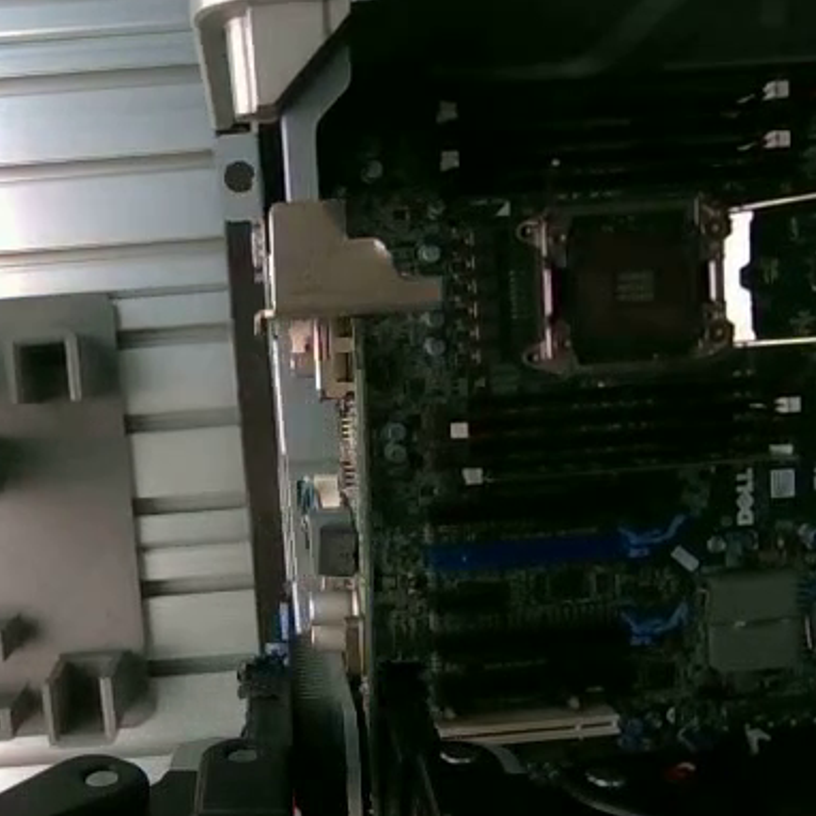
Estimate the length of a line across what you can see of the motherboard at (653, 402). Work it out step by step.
Real size ~ 27.4 cm
Endpoints: (637, 155), (676, 745)
Apparent size = sqrt((676 - 637)**2 + (745 - 155)**2) = 591 px
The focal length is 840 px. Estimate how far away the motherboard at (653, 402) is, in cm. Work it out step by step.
Depth = focal length * real size / apparent size = 840 * 27.4 / 591 = 38.9 cm
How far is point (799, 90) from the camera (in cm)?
35.8
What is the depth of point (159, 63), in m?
0.380
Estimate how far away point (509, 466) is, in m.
0.377
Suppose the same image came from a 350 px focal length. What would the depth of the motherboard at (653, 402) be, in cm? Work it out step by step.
Depth = focal length * real size / apparent size = 350 * 27.4 / 591 = 16.2 cm
